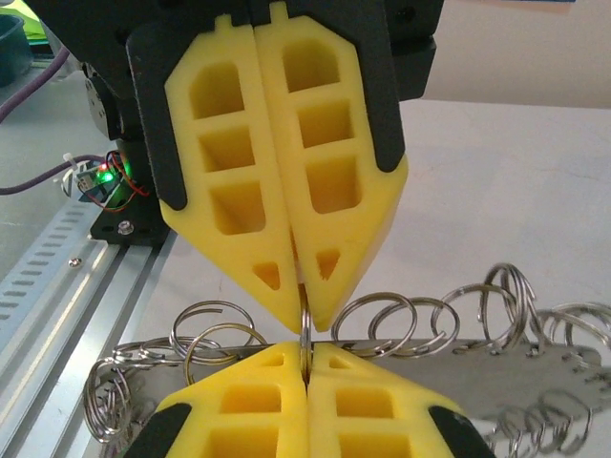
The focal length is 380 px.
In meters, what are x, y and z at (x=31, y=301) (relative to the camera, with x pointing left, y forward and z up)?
(0.218, 0.298, -0.058)

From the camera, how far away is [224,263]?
75 mm

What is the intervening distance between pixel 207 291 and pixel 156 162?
0.247m

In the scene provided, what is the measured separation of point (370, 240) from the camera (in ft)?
0.245

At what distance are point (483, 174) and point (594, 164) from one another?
0.496 feet

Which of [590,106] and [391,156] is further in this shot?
[590,106]

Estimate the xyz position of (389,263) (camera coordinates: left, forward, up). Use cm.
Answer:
(-7.7, 33.6, -3.1)

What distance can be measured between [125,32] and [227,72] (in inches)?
1.48

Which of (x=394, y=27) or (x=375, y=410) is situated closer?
(x=375, y=410)

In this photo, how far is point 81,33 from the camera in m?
0.090

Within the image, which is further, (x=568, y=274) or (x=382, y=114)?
(x=568, y=274)

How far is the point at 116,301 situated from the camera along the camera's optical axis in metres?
0.300

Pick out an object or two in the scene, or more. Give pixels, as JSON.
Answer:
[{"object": "keys", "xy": [535, 367]}]

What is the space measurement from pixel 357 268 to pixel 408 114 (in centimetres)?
52.5

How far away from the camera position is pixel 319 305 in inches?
2.99

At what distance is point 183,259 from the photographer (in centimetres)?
33.3

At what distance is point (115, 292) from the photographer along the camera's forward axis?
30.7 cm

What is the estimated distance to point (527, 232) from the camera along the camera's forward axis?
1.210 feet
